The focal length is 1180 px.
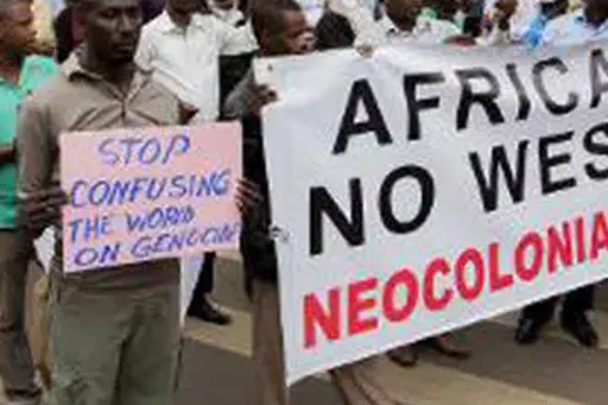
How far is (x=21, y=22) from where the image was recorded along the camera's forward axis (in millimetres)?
4484

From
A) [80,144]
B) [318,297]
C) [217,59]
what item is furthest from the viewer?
[217,59]

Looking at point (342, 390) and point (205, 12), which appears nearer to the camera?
point (342, 390)

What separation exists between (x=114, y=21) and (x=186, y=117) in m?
1.00

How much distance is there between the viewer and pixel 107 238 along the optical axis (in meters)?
3.39

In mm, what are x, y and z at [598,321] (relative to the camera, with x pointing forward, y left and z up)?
(6356, -1562, -633)

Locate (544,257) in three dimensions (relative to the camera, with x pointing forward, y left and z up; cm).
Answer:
(526, -106, -24)

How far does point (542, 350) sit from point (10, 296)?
2670 mm

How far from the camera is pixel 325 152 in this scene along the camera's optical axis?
14.2 ft

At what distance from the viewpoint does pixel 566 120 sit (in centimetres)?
535

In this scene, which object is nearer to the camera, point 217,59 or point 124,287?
point 124,287

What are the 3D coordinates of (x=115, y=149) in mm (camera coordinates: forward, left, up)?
(3367, 539, 152)

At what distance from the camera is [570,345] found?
19.7 ft

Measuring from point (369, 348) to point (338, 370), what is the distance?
0.20 m

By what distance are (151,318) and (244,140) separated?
2.76 ft

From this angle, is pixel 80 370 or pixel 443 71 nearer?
pixel 80 370

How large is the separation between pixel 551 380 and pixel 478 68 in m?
1.57

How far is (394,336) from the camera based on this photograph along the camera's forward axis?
4.63m

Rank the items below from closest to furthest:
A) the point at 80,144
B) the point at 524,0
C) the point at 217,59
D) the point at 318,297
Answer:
the point at 80,144 < the point at 318,297 < the point at 217,59 < the point at 524,0

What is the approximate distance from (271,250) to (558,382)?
199 cm

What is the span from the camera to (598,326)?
6277 millimetres

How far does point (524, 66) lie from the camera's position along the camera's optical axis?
5.22 m

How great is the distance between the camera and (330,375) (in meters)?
4.80
